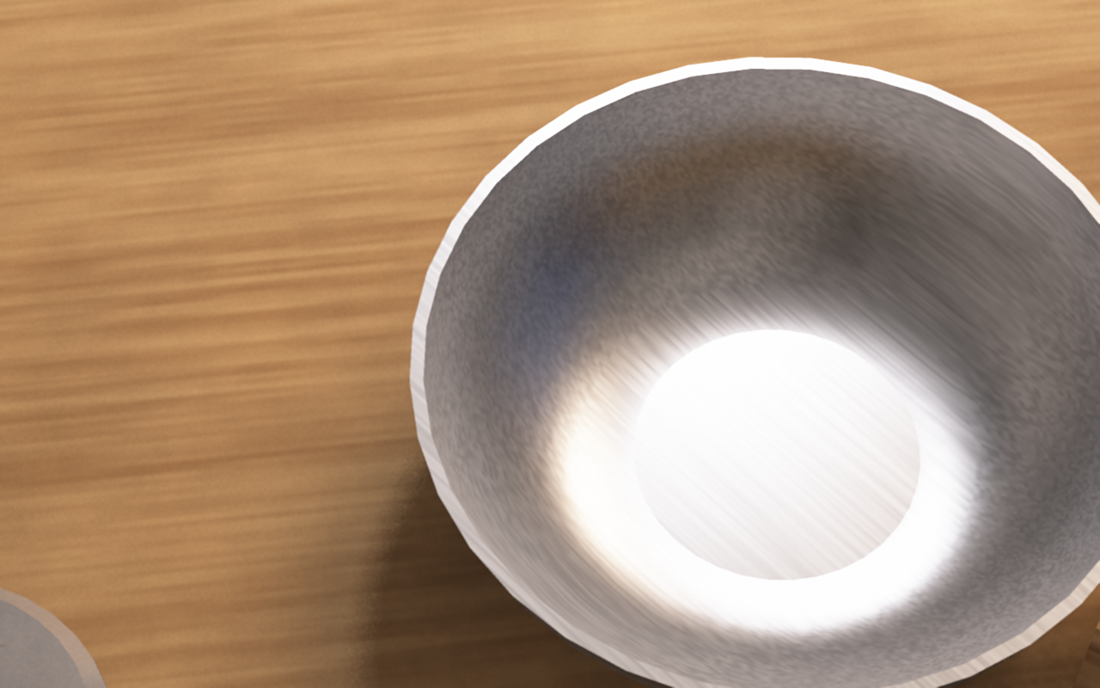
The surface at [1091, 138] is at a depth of 67.5cm.
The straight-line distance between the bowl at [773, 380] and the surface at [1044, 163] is 8.3cm.
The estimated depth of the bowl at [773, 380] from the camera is 63.3cm.
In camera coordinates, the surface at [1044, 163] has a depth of 61.4cm.
